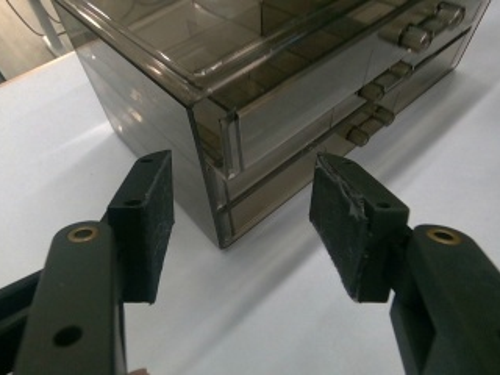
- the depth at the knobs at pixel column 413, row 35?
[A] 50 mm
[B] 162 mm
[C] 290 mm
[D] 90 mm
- B
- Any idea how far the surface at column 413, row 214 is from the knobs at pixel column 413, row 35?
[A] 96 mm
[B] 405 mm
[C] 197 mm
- A
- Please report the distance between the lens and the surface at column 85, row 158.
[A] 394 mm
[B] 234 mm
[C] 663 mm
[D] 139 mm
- B
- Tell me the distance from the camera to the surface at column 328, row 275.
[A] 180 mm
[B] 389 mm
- A
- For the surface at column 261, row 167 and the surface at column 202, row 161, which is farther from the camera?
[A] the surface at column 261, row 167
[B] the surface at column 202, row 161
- A
